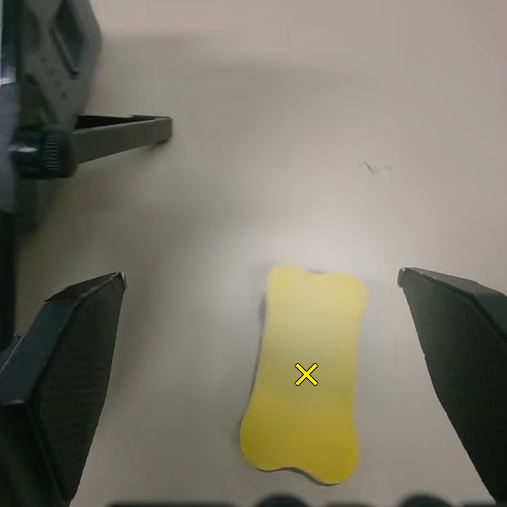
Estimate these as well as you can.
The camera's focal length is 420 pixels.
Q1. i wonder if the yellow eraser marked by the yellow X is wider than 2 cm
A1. Yes

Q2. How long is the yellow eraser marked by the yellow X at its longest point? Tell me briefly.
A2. Estimated 7.1 cm.

